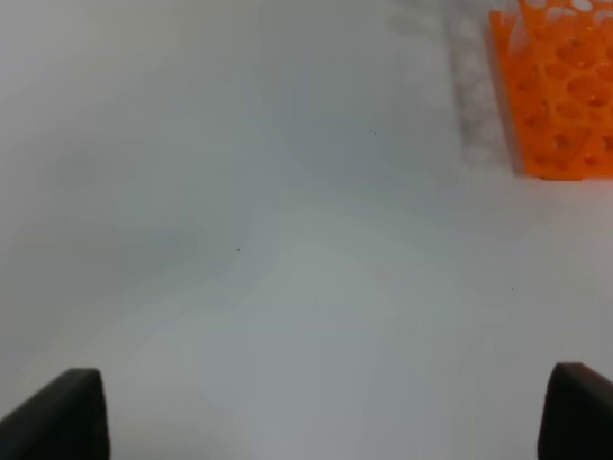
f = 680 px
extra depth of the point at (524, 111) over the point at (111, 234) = 0.083 m
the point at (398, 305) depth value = 0.392 m
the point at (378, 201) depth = 0.437 m
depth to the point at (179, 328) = 0.368 m
